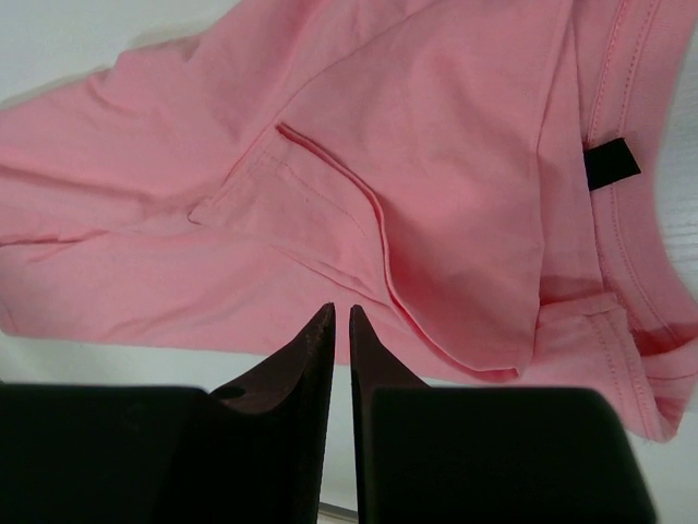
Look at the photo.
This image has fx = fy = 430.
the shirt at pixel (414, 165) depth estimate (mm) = 190
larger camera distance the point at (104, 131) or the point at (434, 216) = point at (104, 131)
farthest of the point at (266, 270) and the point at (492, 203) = point at (266, 270)
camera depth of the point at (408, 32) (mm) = 166
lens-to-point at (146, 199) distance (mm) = 280
